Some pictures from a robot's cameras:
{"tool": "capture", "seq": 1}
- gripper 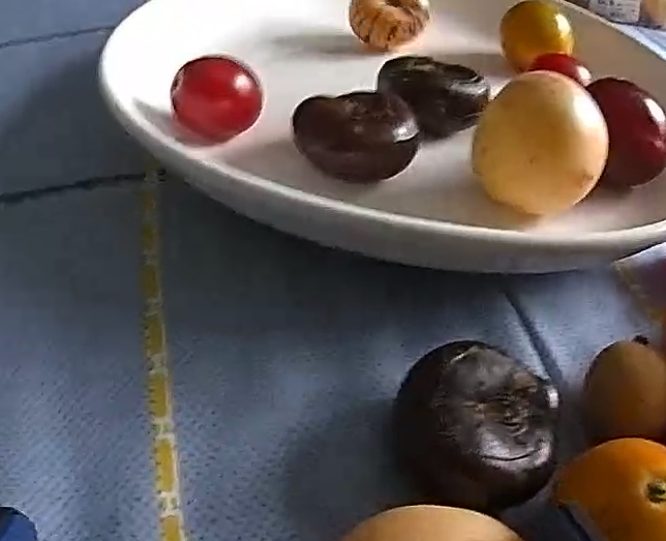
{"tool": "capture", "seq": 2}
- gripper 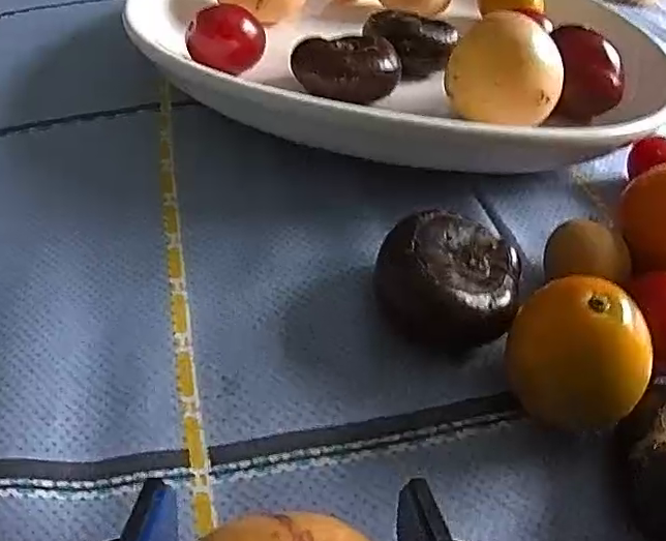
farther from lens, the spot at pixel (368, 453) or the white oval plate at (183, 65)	white oval plate at (183, 65)
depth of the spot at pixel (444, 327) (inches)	6.2
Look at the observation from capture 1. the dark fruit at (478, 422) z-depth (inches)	5.3
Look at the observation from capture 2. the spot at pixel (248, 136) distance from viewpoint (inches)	9.5
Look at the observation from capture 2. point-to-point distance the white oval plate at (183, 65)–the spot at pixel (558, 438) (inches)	6.4
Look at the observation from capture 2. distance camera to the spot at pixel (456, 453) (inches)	5.8
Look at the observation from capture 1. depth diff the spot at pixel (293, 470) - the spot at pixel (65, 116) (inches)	-4.5
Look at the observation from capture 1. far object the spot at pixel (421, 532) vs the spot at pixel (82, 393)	spot at pixel (82, 393)
